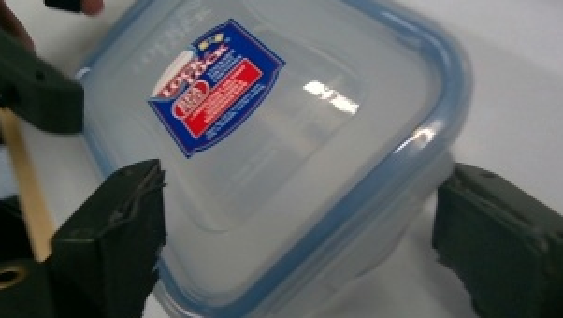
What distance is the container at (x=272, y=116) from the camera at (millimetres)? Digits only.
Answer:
104
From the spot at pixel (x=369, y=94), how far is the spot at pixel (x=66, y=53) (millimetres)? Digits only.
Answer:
237
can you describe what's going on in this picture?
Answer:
a clear plastic food container with a blue rim sits on a pale surface, with a blue and red label on its lid. dark gripper fingers are on either side of it, and part of a hand shows at the top left. the view is tilted and a bit blurry.
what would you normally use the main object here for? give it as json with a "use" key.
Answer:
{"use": "storing food"}
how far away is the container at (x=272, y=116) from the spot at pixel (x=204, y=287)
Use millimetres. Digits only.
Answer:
45
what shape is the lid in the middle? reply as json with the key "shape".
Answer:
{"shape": "rectangle with rounded corners"}
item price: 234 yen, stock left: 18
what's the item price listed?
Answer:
234 yen
